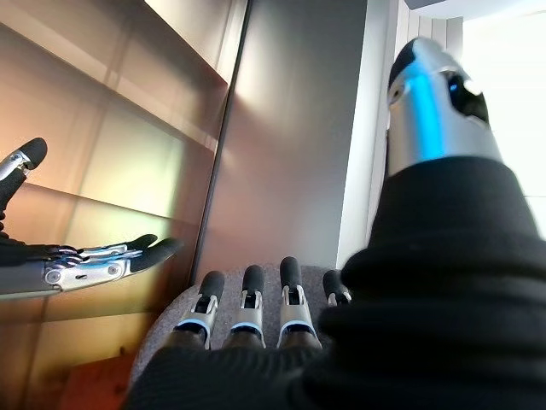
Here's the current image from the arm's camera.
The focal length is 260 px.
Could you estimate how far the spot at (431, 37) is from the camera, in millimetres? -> 1770 millimetres.
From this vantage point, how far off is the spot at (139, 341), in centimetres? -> 107.2 centimetres.
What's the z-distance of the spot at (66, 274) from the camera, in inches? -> 6.3 inches.
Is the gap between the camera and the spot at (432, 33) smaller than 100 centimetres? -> Nope.
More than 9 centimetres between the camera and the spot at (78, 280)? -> Yep.
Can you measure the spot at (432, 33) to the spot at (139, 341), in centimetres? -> 246.5 centimetres.
